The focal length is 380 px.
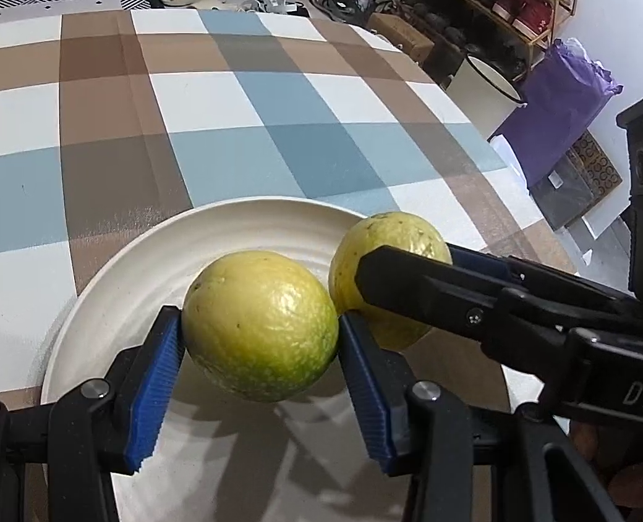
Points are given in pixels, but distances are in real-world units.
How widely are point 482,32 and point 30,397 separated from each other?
6.021 feet

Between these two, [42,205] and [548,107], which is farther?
[548,107]

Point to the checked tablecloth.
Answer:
(86,128)

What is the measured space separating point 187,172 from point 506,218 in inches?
11.38

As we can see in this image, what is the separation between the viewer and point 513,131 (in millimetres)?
1287

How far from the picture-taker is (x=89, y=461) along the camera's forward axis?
5.1 cm

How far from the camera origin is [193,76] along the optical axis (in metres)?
0.27

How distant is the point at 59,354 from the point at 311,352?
0.301ft

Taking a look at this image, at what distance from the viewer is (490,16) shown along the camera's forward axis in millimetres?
1200

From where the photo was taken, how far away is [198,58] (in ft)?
0.92

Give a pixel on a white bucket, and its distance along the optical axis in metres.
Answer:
(488, 91), 1.142 metres

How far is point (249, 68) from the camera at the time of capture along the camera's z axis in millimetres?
298

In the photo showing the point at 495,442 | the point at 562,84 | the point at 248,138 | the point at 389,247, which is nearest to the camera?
the point at 495,442

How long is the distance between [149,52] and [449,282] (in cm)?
29.4

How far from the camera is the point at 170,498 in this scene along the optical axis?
12.5 cm

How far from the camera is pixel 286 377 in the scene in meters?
0.10

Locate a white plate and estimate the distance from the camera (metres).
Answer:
[123, 288], 0.145 metres

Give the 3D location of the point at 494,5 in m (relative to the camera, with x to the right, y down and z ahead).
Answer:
(0.757, -0.990, 1.175)

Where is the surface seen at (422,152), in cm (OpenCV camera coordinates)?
(9.5, -9.6, 33.3)

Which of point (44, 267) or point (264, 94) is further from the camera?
point (264, 94)
